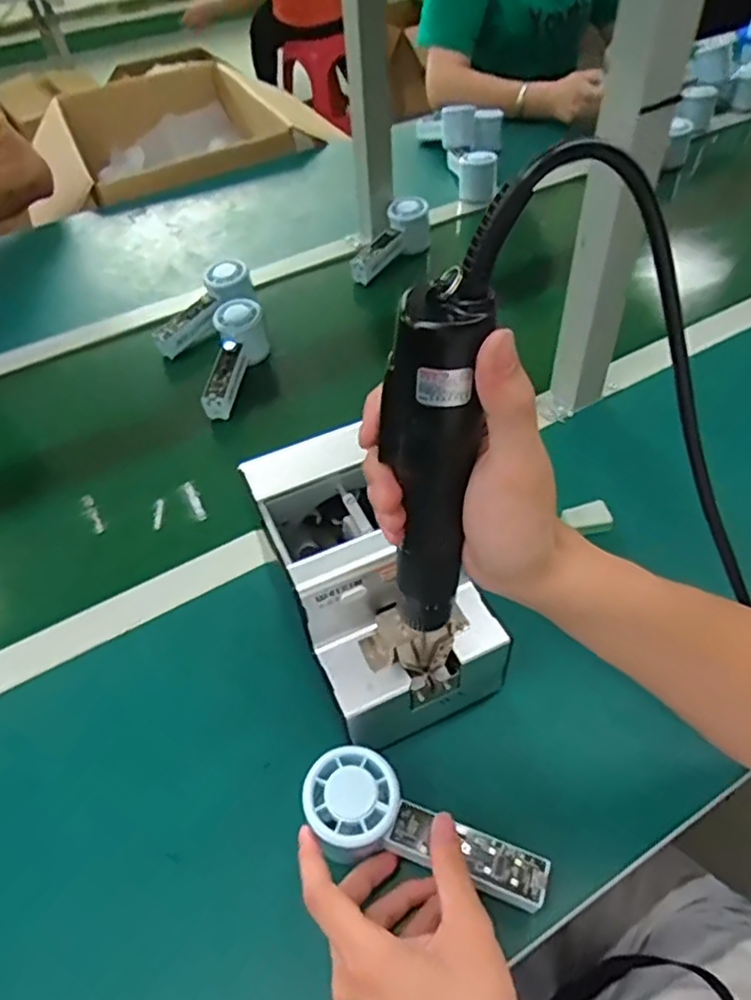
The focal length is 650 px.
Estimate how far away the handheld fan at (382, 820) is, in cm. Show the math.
Opposite edges: (309, 769), (537, 911)
Real size ~ 16.5 cm
Size in pixels = sqrt((537 - 309)**2 + (911 - 769)**2) = 269 px
Depth = focal length * real size / size in pixels = 650 * 16.5 / 269 = 39.9 cm
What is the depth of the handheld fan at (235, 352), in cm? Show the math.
Opposite edges: (243, 298), (225, 421)
Real size ~ 14.5 cm
Size in pixels = sqrt((243 - 225)**2 + (421 - 298)**2) = 124 px
Depth = focal length * real size / size in pixels = 650 * 14.5 / 124 = 76.0 cm
